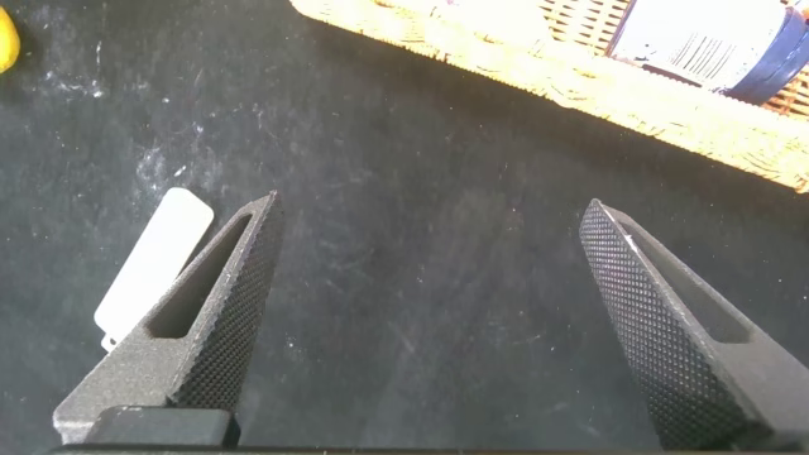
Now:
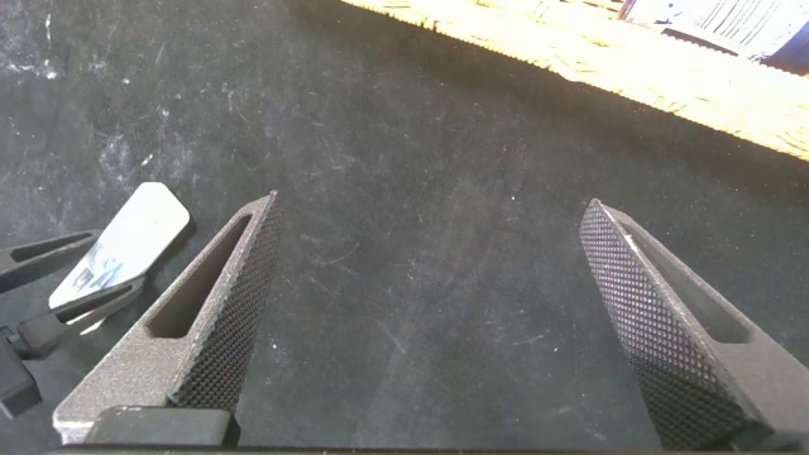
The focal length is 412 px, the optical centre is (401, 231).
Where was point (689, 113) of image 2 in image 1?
[667, 136]
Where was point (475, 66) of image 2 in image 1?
[481, 94]
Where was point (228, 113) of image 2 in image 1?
[257, 130]
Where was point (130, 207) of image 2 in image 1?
[161, 213]
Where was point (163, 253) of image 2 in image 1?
[190, 256]
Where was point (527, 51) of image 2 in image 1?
[526, 80]
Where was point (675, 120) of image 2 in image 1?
[656, 143]
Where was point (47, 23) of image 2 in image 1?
[98, 49]
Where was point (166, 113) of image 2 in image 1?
[200, 129]
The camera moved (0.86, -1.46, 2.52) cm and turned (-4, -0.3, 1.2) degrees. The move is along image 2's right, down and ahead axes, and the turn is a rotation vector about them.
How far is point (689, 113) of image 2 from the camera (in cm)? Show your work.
In image 1: (667, 136)
Lens distortion: small
Corrected for the turn = (667, 136) rotated by (4, 0.3, -1.2) degrees = (673, 99)
Parallax in x = 673 − 689 = -16 px
Pixels from centre = 673 − 401 = 272 px
Depth = (focal length × move right − pixels from centre × move ahead) ÷ parallax = (412 × 0.86 − 272 × 2.52) ÷ (-16) = (354.32 − 685.44) ÷ (-16) = -331.12 ÷ (-16) = 20.7 cm
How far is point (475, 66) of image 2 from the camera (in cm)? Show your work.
In image 1: (481, 94)
Lens distortion: small
Corrected for the turn = (481, 94) rotated by (4, 0.3, -1.2) degrees = (482, 59)
Parallax in x = 482 − 475 = 7 px, too small to triangulate
Estimated depth ≈ 23.8 cm
